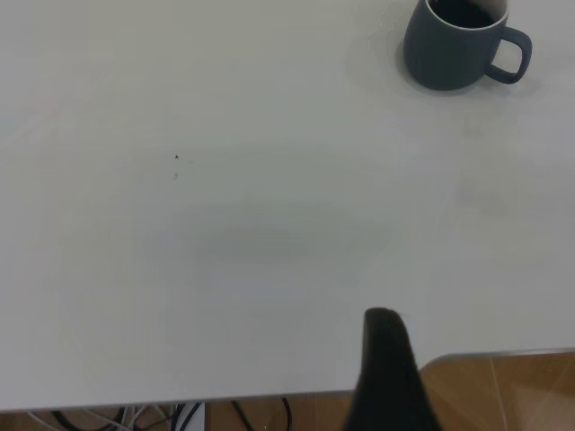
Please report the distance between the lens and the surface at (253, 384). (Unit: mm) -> 456 millimetres
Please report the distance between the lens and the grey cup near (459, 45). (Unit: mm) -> 517 millimetres
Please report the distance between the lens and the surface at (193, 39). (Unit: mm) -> 611 millimetres
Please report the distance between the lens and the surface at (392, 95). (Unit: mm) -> 582 millimetres
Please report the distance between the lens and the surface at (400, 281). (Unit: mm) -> 495 millimetres
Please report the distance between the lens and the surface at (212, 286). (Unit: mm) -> 491 millimetres
